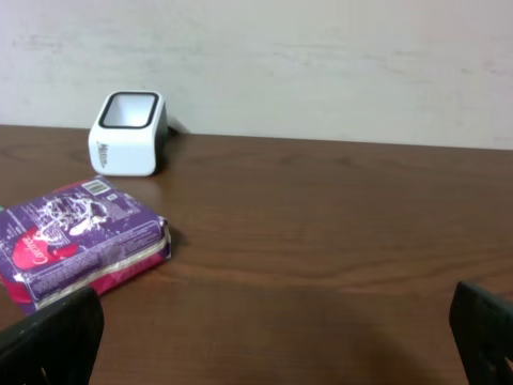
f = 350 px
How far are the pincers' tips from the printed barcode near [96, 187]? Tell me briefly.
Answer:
I'd put it at 313 millimetres.
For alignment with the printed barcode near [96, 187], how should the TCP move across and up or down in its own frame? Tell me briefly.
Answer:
You'd move 178 millimetres left and 71 millimetres down.
